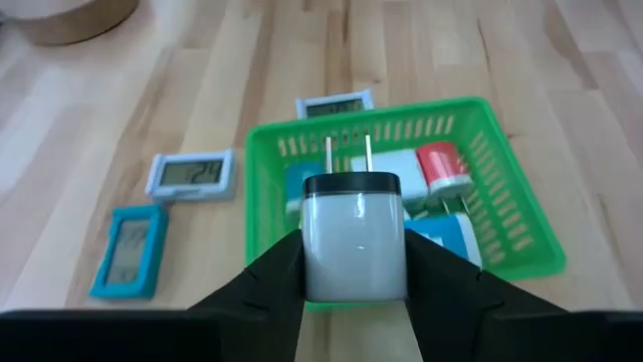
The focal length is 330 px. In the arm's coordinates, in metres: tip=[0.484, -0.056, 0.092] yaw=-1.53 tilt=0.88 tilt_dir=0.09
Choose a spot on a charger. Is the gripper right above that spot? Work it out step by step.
Charger: pixel (354, 237)
Spot straight below the gripper: (354, 241)
Error right in the picture ≈ -0.001 m
Error up in the picture ≈ -0.008 m
Picture right, in the arm's axes = (cos(yaw), sin(yaw)) = (cos(-1.53), sin(-1.53)) = (0.041, -0.999)
Picture up, in the arm's axes = (-sin(yaw), cos(yaw)) = (0.999, 0.041)
Move = error right × picture right + error up × picture up = -0.001 × (0.041, -0.999) + (-0.008) × (0.999, 0.041) = (-0.008, 0.001) m
Goal = tip + move = (0.484, -0.056) + (-0.008, 0.001) = (0.476, -0.055) m
Length of the move = √((-0.008)² + 0.001²) = 0.008 m
Lined up (within 0.02 m)? 0.008 < 0.02, so yes
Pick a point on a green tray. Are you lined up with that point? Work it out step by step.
Green tray: pixel (522, 233)
Spot straight below the gripper: (354, 241)
Error right in the picture ≈ 0.088 m
Error up in the picture ≈ 0.023 m
Picture right, in the arm's axes = (cos(yaw), sin(yaw)) = (cos(-1.53), sin(-1.53)) = (0.041, -0.999)
Picture up, in the arm's axes = (-sin(yaw), cos(yaw)) = (0.999, 0.041)
Move = error right × picture right + error up × picture up = 0.088 × (0.041, -0.999) + 0.023 × (0.999, 0.041) = (0.027, -0.087) m
Goal = tip + move = (0.484, -0.056) + (0.027, -0.087) = (0.511, -0.143) m
Length of the move = √(0.027² + (-0.087)²) = 0.091 m
Lined up (within 0.02 m)? 0.091 ≥ 0.02, so no
